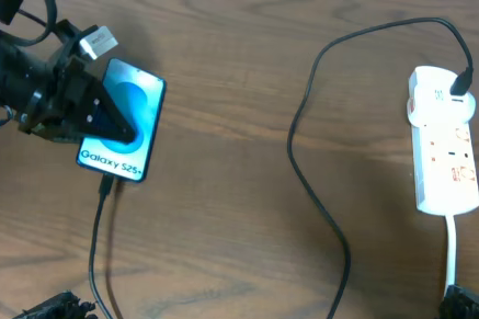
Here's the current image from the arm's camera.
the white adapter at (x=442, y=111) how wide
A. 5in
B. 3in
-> B.
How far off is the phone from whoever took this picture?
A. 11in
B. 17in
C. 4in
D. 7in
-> B.
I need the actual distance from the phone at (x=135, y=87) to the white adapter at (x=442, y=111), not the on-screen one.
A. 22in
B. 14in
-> B.
